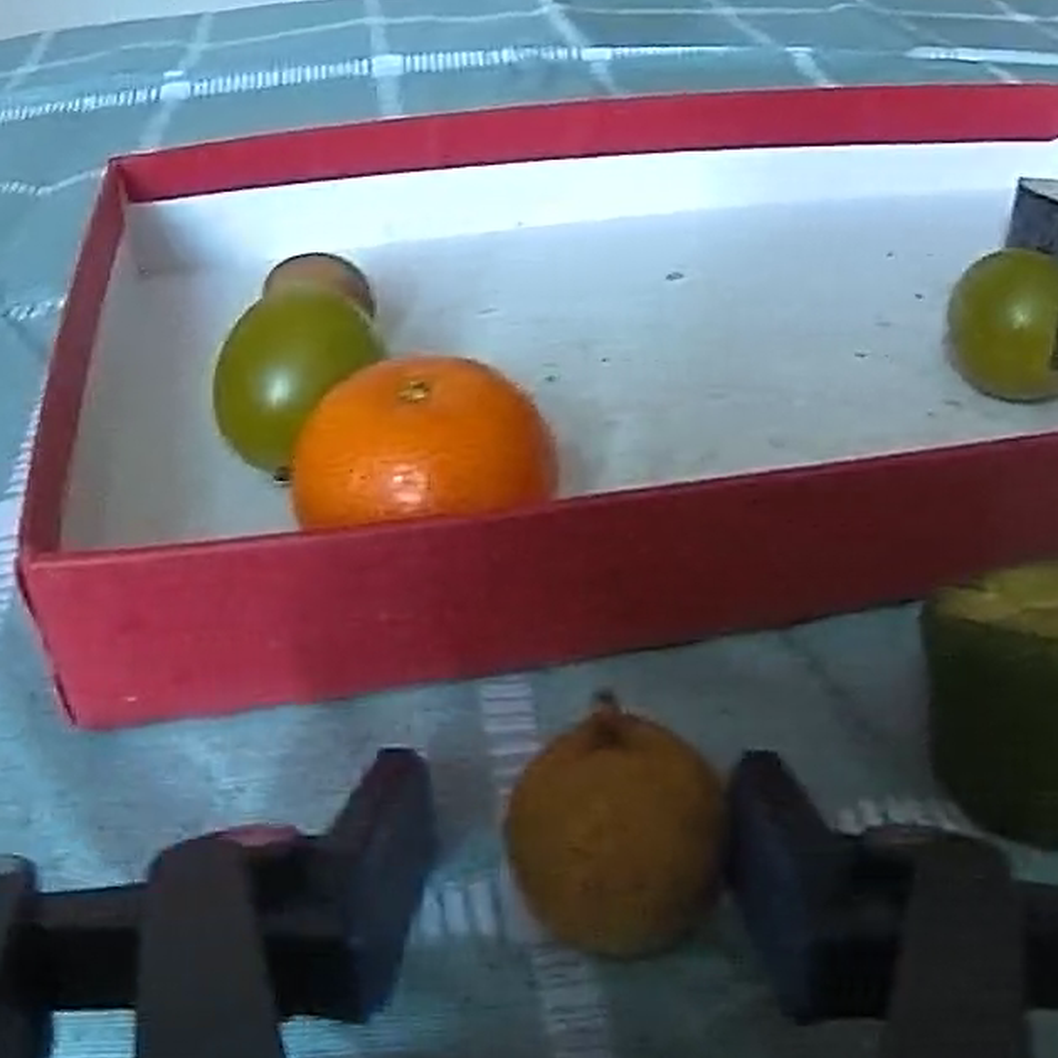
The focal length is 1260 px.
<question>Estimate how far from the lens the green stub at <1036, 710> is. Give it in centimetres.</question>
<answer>Approximately 15.7 centimetres.</answer>
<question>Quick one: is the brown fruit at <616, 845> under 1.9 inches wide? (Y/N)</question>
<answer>Y</answer>
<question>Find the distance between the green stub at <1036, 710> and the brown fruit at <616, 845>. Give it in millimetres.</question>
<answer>It comes to 59 millimetres.</answer>
